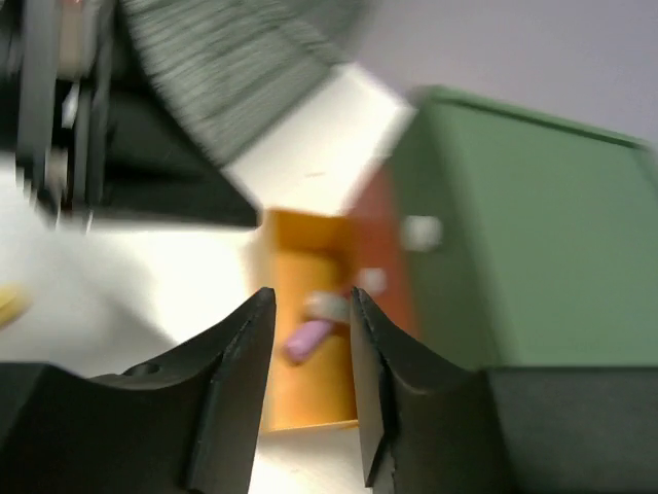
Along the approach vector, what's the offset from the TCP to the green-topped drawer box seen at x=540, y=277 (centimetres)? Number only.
3.8

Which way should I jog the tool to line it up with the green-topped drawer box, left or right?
right

